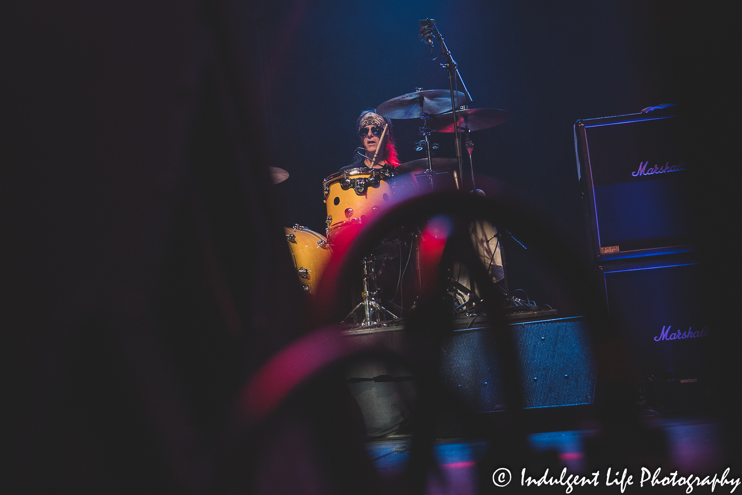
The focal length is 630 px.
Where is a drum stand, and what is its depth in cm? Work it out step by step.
Position in the image: (369, 298)
Opposite edges: (367, 256), (370, 324)
Size in the image = sqrt((370 - 367)**2 + (324 - 256)**2) = 68 px
True size ~ 32.0 cm
Depth = focal length * true size / size in the image = 630 * 32.0 / 68 = 296.5 cm
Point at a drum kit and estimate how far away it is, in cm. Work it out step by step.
Position in the image: (378, 197)
Opposite edges: (344, 322), (456, 93)
Size in the image = sqrt((456 - 344)**2 + (322 - 93)**2) = 255 px
True size ~ 139.9 cm
Depth = focal length * true size / size in the image = 630 * 139.9 / 255 = 345.6 cm
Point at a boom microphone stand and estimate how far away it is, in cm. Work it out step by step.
Position in the image: (451, 67)
Opposite edges: (430, 18), (463, 177)
Size in the image = sqrt((463 - 430)**2 + (177 - 18)**2) = 162 px
True size ~ 81.1 cm
Depth = focal length * true size / size in the image = 630 * 81.1 / 162 = 315.4 cm
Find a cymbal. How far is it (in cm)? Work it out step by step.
Position in the image: (415, 101)
Opposite edges: (376, 111), (464, 96)
Size in the image = sqrt((464 - 376)**2 + (111 - 96)**2) = 89 px
True size ~ 51.1 cm
Depth = focal length * true size / size in the image = 630 * 51.1 / 89 = 361.7 cm
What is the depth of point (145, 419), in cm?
102.0
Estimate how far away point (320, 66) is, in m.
4.12
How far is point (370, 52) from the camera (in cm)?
411.9
